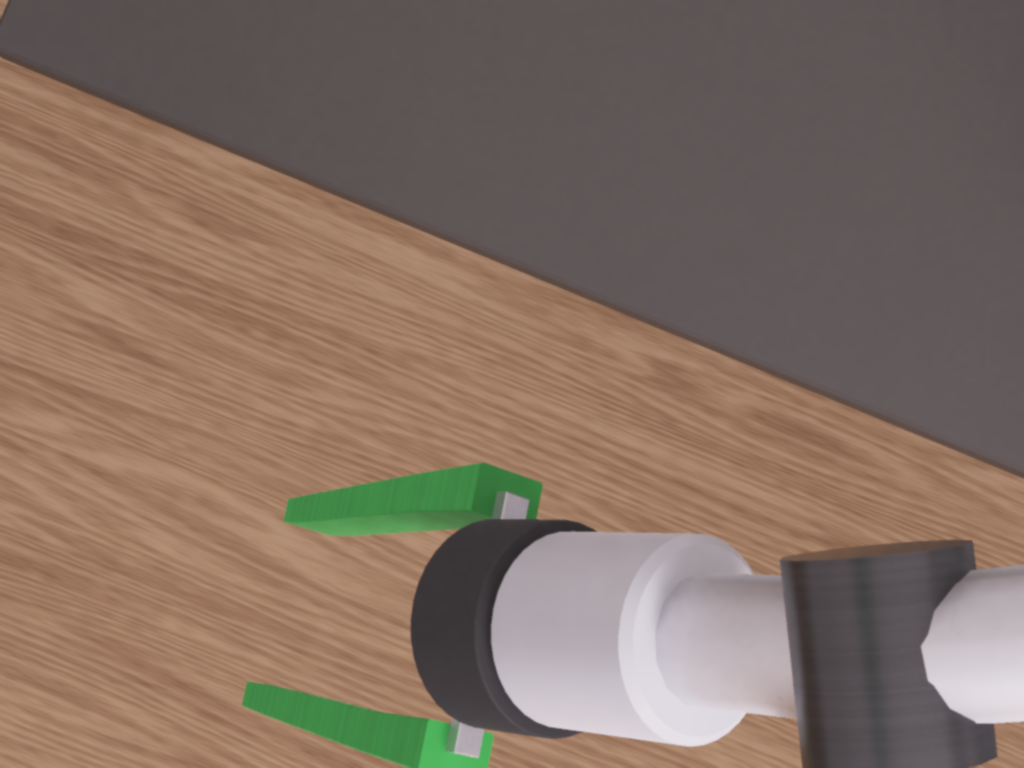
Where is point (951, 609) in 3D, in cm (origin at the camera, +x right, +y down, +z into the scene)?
(11.3, 5.8, 47.6)

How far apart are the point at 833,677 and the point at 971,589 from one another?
42 mm

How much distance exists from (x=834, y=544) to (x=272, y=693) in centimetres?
111.4

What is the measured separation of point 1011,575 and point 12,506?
1.404 m

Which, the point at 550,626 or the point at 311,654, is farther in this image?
the point at 311,654

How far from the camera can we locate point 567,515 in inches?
68.73

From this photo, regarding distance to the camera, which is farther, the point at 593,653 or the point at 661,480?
the point at 661,480

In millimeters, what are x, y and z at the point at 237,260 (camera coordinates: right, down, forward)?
(-260, -117, 1757)

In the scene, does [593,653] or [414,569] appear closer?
[593,653]

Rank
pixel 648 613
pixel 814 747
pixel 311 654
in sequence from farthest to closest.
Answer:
pixel 311 654 > pixel 648 613 > pixel 814 747

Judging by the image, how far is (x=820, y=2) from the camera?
2.950 ft

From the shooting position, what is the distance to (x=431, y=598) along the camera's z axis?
1.986 feet

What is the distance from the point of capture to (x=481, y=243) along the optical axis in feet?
2.931

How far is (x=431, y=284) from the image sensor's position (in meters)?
1.756

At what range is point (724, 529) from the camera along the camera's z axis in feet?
5.726

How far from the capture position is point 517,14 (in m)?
0.899

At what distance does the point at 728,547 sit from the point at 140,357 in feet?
4.129

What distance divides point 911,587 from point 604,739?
1.289 meters

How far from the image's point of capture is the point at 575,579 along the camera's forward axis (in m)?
0.563

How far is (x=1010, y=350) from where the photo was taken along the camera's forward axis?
35.08 inches

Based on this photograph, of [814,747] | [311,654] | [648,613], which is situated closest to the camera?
[814,747]

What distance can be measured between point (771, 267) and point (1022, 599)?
1.441ft

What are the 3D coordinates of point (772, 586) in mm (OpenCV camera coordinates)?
(73, 57, 522)
